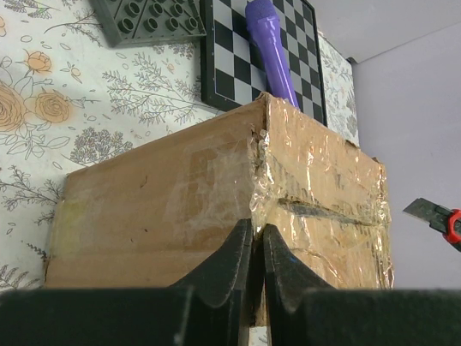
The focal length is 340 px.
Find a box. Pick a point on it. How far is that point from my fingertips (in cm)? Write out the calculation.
Where the fingertips would meet: at (258, 231), depth ≈ 14.9 cm
Box: at (143, 215), depth ≈ 18.8 cm
Ahead = object depth − fingertip depth = 18.8 − 14.9 = 3.9 cm
Right of the fingertips ≈ -6.5 cm
Down from the fingertips ≈ -0.4 cm
Distance = √(ahead² + right² + down²) = √(3.9² + (-6.5)² + (-0.4)²) = 7.6 cm
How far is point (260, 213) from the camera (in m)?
0.143
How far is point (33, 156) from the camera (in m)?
0.270
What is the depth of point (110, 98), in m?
0.331
